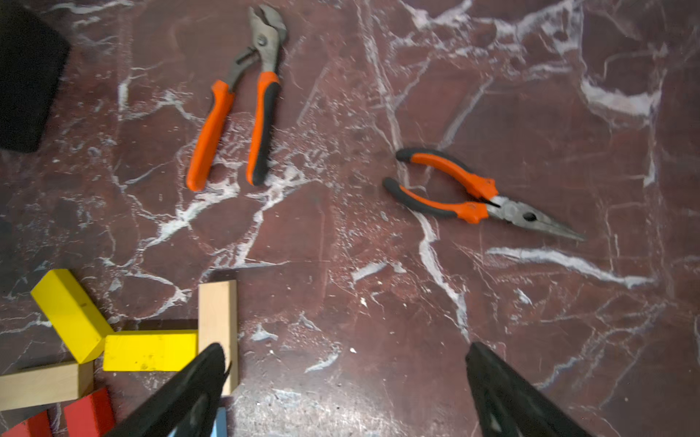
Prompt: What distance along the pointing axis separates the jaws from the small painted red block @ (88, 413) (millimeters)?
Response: Approx. 60 mm

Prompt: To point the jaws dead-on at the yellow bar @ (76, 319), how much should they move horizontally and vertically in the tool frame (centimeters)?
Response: Left 26.0 cm; down 10.3 cm

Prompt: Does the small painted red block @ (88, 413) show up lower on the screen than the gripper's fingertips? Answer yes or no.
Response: Yes

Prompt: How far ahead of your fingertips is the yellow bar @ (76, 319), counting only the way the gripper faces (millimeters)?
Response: Approx. 105 mm

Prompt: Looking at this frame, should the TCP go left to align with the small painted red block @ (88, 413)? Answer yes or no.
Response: Yes

